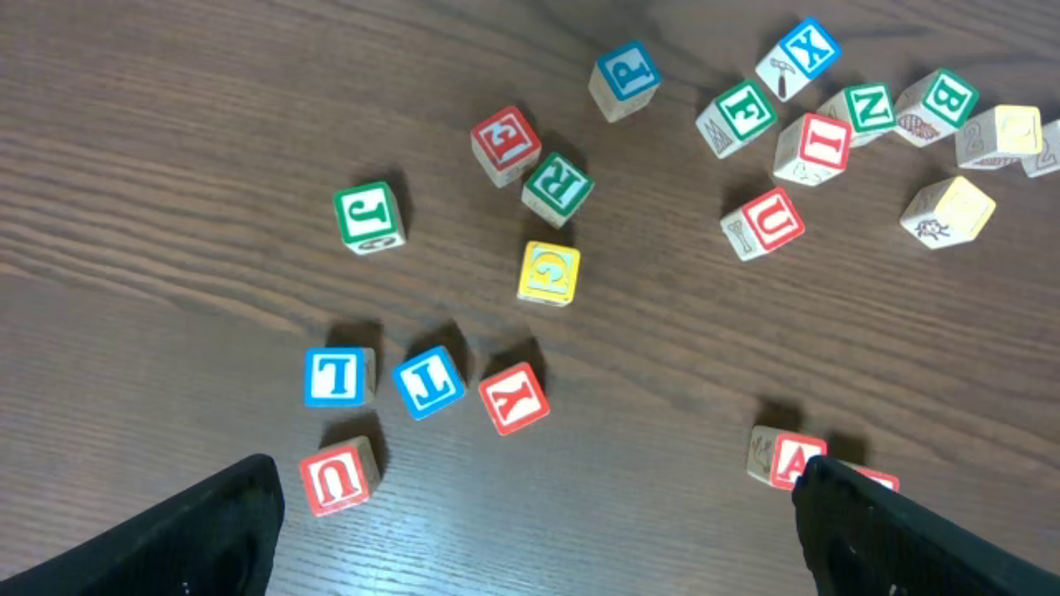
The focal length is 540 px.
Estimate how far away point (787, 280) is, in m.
0.34
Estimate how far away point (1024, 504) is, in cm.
33.4
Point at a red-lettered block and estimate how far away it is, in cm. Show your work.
Pixel: (514, 396)
Edges: (502, 373), (526, 425)
Size in the image = sqrt((526 - 502)**2 + (425 - 373)**2) = 57 px
Real size ~ 3.1 cm
Depth = focal length * real size / size in the image = 540 * 3.1 / 57 = 29.4 cm
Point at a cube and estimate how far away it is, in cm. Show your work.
Pixel: (807, 50)
Edges: (781, 41), (814, 79)
Size in the image = sqrt((814 - 781)**2 + (79 - 41)**2) = 50 px
Real size ~ 3.0 cm
Depth = focal length * real size / size in the image = 540 * 3.0 / 50 = 32.4 cm
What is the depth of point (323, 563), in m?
0.30
